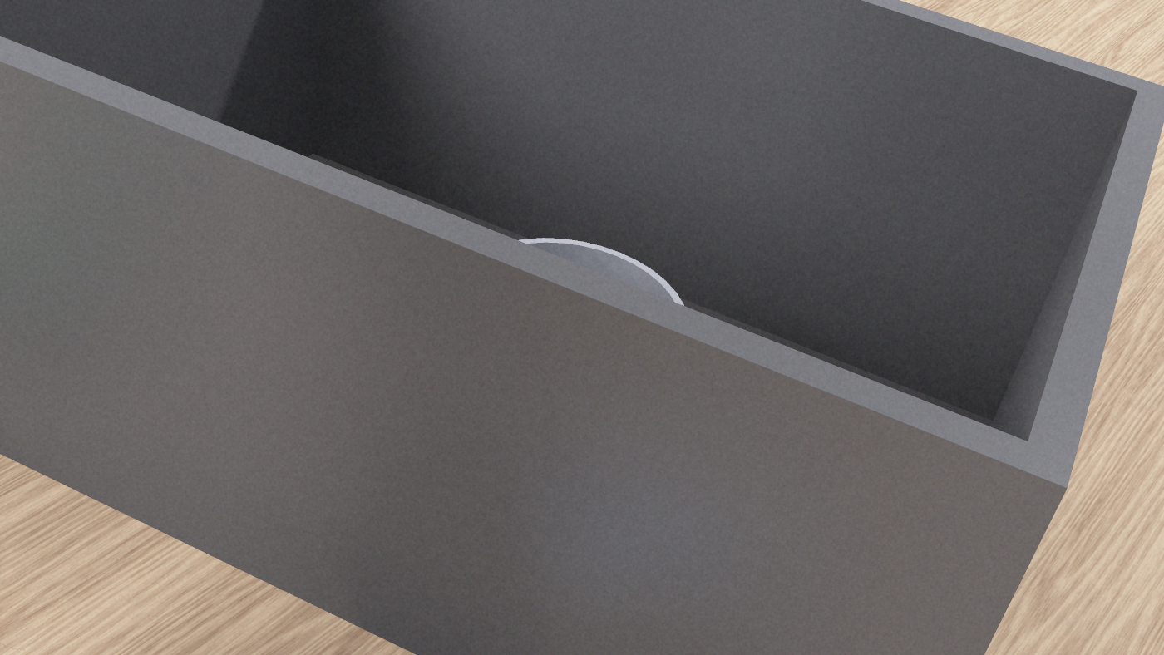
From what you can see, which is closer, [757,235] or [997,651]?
[997,651]

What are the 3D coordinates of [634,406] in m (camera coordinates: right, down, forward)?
(0.015, 0.022, 0.398)

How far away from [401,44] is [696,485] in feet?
1.130

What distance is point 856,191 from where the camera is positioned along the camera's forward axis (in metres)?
0.616

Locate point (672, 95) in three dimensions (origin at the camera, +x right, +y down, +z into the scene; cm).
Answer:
(3.9, -10.1, 63.0)

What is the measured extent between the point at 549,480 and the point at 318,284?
0.089 metres

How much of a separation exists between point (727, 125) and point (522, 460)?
9.80 inches

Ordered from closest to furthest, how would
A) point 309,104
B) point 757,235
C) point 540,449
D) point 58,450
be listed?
point 540,449 < point 58,450 < point 757,235 < point 309,104

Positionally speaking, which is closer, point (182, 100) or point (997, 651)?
point (997, 651)

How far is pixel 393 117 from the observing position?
2.295 feet

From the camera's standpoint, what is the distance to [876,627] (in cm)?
40.3

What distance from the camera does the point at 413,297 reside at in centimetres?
41.2

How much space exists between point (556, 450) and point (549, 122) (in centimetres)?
27.6

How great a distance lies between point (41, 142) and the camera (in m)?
0.444

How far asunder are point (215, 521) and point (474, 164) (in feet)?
0.821

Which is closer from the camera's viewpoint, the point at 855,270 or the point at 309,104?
the point at 855,270

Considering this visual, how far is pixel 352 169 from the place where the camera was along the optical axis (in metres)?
0.726

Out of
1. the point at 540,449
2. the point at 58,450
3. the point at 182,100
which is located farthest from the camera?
the point at 182,100

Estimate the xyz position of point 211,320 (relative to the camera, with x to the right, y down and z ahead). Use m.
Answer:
(-0.116, -0.002, 0.453)

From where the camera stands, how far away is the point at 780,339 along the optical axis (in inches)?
26.35

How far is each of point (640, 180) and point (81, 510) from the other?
0.923 ft

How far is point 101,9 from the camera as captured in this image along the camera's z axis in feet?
1.758

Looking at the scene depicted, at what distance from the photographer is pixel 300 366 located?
0.447 m
